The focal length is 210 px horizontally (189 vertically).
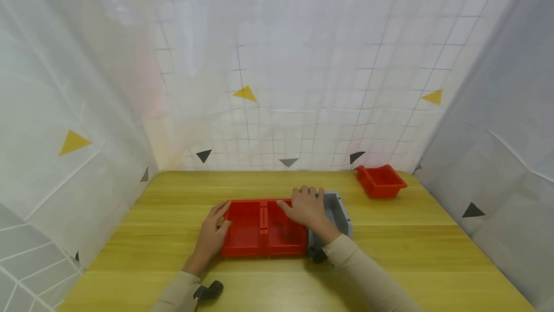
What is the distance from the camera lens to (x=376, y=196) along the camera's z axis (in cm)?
68.3

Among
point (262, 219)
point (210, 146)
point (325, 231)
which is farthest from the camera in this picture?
point (210, 146)

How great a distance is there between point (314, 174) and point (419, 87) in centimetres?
45.8

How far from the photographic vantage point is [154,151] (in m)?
0.738

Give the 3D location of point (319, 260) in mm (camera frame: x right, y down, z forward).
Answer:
(108, 255, 458)

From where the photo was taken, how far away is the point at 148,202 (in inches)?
27.41

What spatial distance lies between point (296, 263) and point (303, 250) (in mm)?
47

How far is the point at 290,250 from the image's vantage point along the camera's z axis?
1.654 feet

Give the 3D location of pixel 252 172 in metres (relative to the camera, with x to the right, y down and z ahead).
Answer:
(-0.078, 0.069, 0.841)

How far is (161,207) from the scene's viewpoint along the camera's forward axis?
676mm

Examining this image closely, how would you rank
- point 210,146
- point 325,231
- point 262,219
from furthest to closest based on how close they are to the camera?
point 210,146
point 262,219
point 325,231

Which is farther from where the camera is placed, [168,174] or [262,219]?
[168,174]

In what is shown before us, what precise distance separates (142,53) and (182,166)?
450mm

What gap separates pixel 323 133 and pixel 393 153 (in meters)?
0.294

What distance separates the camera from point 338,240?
0.430m

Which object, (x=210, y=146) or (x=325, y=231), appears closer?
(x=325, y=231)

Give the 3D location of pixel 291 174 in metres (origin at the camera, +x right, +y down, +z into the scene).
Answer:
(0.082, 0.077, 0.824)

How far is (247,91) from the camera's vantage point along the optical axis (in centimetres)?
63.0

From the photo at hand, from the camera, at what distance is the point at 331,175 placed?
0.817m

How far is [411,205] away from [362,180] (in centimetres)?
16.7

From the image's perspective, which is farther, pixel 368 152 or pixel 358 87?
pixel 368 152

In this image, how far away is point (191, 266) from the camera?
452 millimetres

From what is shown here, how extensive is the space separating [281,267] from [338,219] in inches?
8.49
